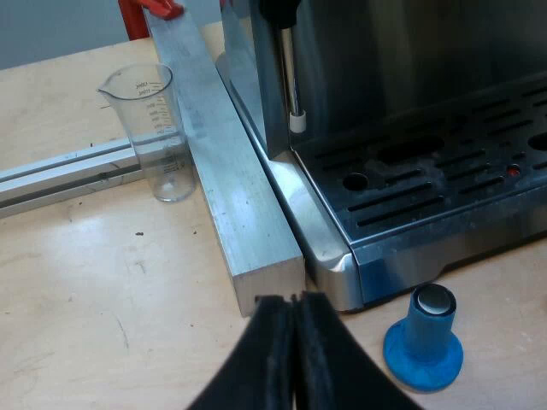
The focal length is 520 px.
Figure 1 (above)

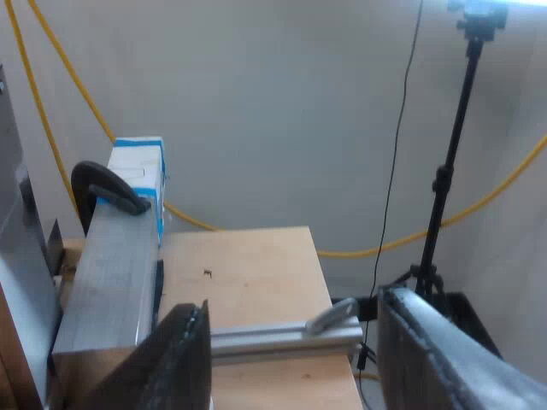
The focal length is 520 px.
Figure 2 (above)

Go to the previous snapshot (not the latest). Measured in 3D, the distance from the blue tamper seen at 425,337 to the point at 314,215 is 11 cm.
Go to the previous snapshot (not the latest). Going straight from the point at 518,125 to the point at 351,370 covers 39 cm.
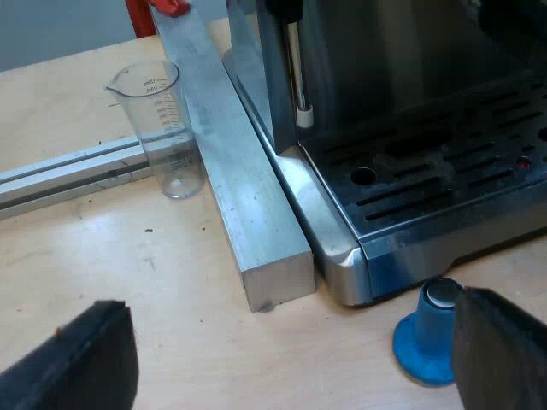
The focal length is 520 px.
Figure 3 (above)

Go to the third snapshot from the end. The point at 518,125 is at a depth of 41 cm.
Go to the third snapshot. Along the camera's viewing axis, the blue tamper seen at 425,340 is 32 cm out.
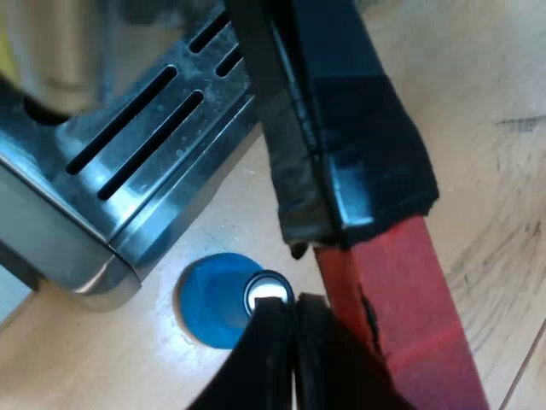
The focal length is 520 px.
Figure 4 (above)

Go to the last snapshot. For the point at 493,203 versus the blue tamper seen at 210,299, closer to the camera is the blue tamper seen at 210,299.
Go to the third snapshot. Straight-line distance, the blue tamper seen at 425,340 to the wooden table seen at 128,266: 24 cm.
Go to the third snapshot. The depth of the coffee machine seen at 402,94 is 42 cm.
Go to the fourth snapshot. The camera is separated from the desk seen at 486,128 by 37 cm.
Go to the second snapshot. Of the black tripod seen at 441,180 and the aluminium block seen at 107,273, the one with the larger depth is the black tripod.
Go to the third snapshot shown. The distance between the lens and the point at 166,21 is 59 cm.
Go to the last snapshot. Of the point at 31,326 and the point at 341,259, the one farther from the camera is the point at 31,326.
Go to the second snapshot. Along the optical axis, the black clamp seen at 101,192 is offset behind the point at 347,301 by 13 cm.
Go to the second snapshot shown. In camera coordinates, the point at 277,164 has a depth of 135 cm.
